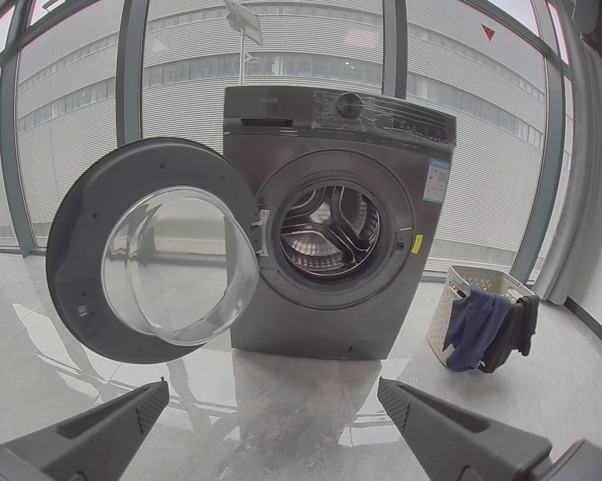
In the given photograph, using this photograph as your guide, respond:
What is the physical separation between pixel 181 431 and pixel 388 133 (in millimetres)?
927

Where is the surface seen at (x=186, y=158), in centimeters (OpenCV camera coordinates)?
(-18.7, -14.2, 34.3)

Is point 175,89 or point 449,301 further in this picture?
point 175,89

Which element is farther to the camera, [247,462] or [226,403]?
[226,403]

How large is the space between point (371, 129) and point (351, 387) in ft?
2.472

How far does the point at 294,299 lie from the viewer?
0.661m

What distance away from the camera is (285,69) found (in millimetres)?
1070

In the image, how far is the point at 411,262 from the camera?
62.6 centimetres

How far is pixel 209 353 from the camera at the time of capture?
0.715m

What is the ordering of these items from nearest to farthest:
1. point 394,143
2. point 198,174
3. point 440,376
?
point 198,174
point 394,143
point 440,376

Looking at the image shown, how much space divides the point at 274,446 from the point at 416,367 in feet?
1.991

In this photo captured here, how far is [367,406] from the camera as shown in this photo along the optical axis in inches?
23.08

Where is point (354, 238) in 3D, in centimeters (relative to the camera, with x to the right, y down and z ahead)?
(15.4, -0.6, 65.5)

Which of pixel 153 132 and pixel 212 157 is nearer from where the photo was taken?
pixel 212 157

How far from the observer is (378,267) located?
634mm

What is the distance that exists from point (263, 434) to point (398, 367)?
551 mm

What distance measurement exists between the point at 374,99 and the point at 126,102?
130.6 centimetres

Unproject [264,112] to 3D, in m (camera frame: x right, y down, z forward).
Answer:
(-0.076, -0.295, 0.483)

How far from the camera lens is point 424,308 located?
116.1 cm

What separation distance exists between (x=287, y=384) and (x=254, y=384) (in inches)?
4.31

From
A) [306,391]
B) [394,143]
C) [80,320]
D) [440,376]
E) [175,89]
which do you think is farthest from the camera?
[175,89]

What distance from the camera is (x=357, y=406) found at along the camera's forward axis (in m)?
0.585

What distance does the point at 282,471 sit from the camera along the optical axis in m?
0.377
